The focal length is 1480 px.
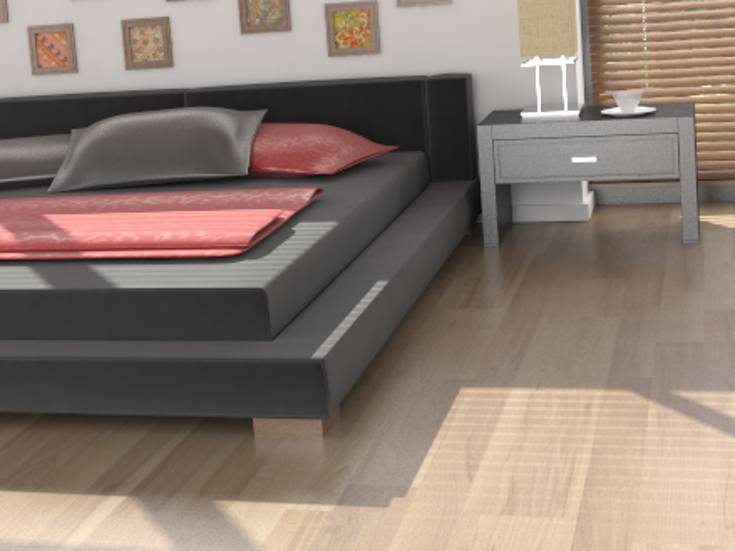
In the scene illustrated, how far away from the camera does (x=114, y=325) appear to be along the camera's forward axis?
352 centimetres

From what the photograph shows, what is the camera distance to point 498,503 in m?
2.92

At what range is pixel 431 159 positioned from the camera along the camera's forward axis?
17.8 feet

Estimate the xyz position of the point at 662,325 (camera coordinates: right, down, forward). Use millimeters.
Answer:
(776, 128, 4093)

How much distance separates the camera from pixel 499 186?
525 centimetres

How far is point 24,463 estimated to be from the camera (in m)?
3.27

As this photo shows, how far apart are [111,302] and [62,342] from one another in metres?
0.16

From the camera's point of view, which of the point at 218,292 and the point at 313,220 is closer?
the point at 218,292

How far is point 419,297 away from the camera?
4.56 meters

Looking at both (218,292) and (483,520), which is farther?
(218,292)

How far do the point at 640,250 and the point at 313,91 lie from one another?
131 cm

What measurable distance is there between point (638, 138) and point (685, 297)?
812 mm

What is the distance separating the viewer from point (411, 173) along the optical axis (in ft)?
16.8

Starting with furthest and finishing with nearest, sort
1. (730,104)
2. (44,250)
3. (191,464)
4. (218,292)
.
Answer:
(730,104)
(44,250)
(218,292)
(191,464)

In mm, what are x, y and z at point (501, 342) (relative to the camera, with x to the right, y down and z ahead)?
(348, 173, 4016)

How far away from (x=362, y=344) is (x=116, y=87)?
2602 millimetres

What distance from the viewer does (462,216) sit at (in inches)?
200

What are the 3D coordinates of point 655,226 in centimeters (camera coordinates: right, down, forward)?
(100, -18, 536)

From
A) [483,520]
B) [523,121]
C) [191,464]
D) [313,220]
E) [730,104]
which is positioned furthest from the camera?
[730,104]

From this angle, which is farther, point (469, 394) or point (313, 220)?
point (313, 220)

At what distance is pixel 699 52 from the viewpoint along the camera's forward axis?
221 inches

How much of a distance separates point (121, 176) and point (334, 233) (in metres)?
1.19

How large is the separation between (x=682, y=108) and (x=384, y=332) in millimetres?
1827
